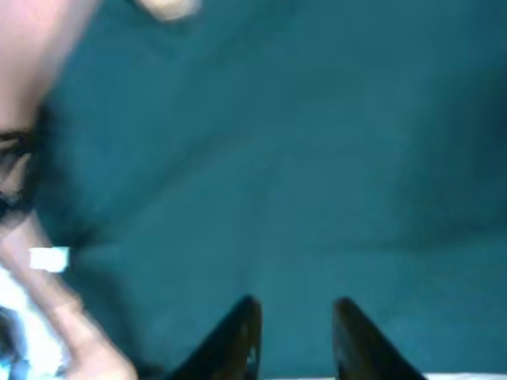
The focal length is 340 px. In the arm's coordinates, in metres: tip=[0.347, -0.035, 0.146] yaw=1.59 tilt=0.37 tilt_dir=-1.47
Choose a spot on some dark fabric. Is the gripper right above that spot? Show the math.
Dark fabric: at (317, 151)
Where the gripper would land: (380, 143)
Error right in the image: about -0.044 m
Error up in the image: about -0.011 m
Image right, in the arm's axes = (cos(yaw), sin(yaw)) = (cos(1.59), sin(1.59)) = (-0.019, 1.000)
Image up, in the arm's axes = (-sin(yaw), cos(yaw)) = (-1.000, -0.019)
Move = error right * image right + error up * image up = -0.044 * (-0.019, 1.000) + (-0.011) * (-1.000, -0.019) = (0.012, -0.044) m
Goal = tip + move = (0.347, -0.035) + (0.012, -0.044) = (0.359, -0.079) m
Length of the move = sqrt(0.012^2 + (-0.044)^2) = 0.046 m
Lined up (within 0.02 m)? 0.046 >= 0.02, so no
